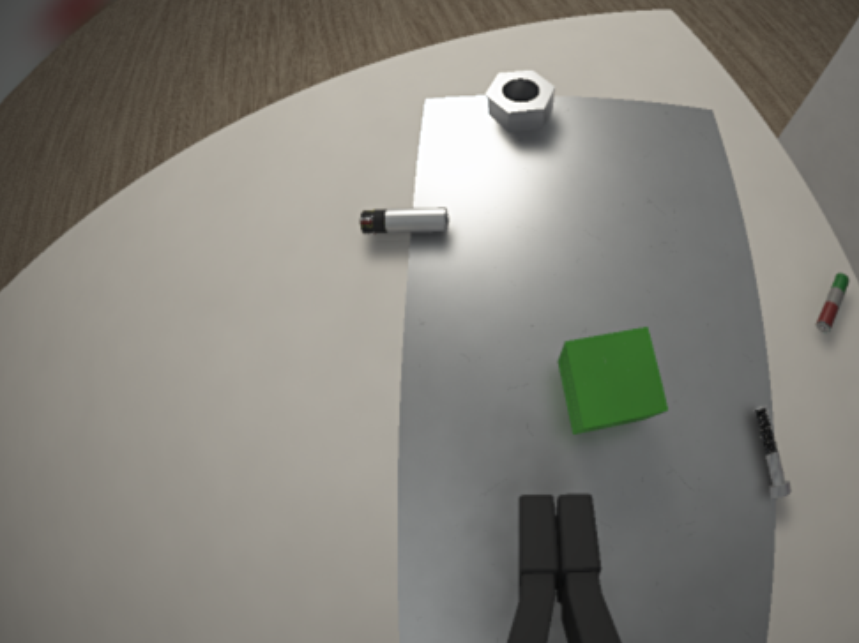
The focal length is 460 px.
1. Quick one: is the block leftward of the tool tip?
No.
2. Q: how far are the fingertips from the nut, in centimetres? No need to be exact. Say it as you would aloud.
Twenty-seven centimetres.
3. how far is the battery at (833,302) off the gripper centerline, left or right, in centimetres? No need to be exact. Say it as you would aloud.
Nineteen centimetres to the right.
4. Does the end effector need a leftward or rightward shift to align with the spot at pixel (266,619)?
Left.
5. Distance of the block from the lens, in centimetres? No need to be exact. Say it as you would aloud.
Nineteen centimetres.
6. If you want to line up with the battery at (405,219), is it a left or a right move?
Left.
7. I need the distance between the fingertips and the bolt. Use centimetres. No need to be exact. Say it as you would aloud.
Sixteen centimetres.
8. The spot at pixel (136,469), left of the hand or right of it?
Left.
